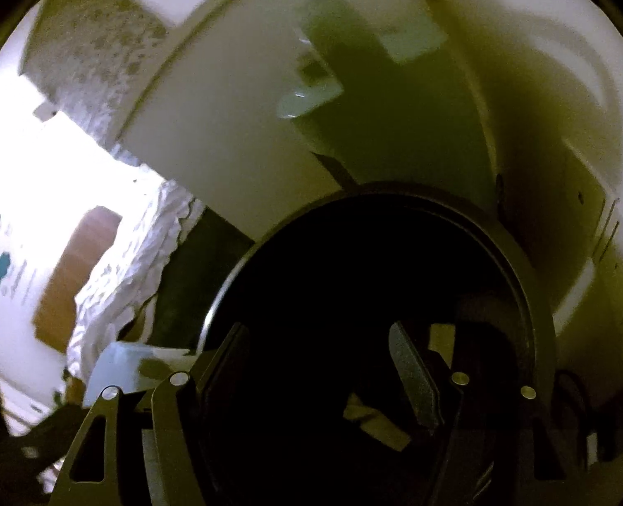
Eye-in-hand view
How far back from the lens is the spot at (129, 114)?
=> 13.1 inches.
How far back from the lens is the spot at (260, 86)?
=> 12.9 inches.
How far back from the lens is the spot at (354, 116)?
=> 6.7 inches.
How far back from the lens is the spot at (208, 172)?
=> 18.4 inches.
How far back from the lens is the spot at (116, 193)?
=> 79.3 inches.
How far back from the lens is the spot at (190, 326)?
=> 23.9 inches.
